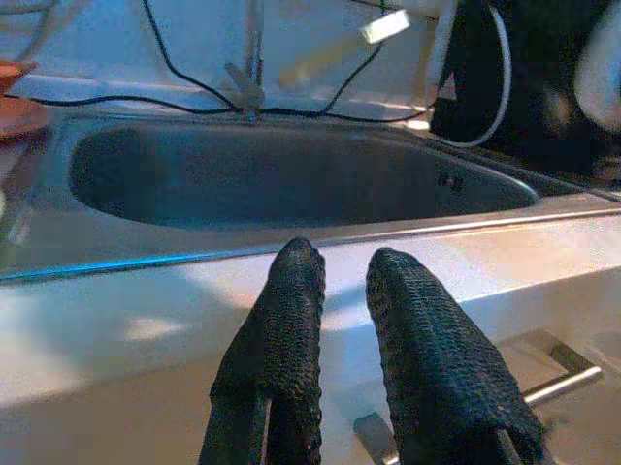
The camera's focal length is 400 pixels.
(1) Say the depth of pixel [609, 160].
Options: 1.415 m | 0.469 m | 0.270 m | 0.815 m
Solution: 0.469 m
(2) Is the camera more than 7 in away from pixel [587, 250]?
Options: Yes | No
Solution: Yes
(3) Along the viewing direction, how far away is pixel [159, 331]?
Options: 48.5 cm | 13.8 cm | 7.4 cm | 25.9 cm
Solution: 13.8 cm
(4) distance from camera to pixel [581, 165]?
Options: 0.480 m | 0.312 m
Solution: 0.480 m
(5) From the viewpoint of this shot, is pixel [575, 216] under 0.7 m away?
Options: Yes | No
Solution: Yes
